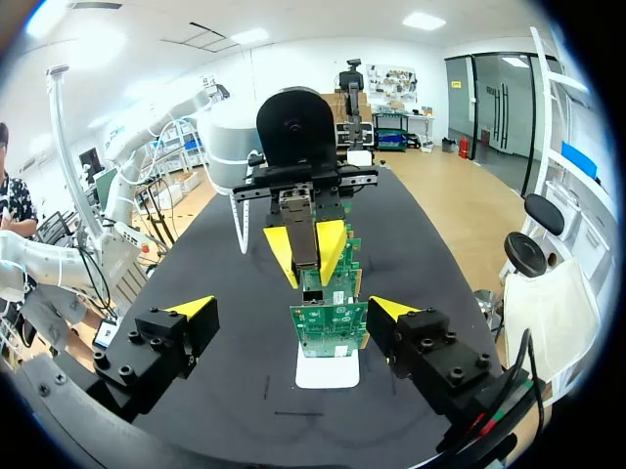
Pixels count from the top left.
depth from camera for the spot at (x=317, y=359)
Approx. 22.9 cm
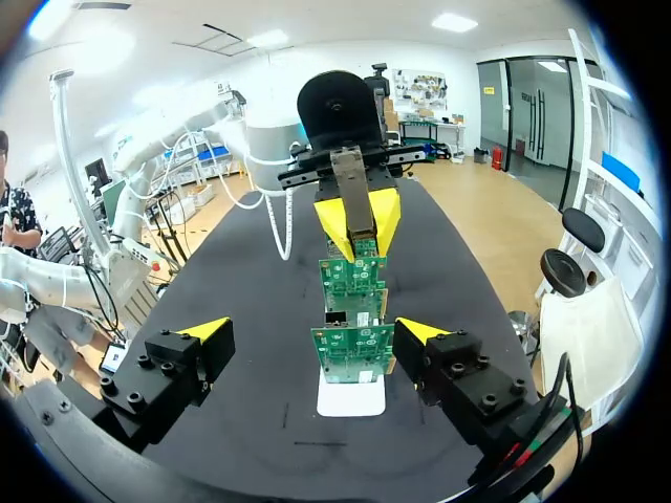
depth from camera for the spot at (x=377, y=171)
Approx. 16.5 cm
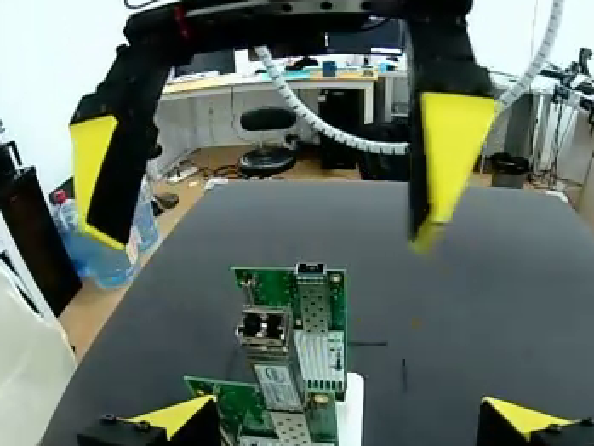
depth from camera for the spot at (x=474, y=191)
Approx. 58.2 cm
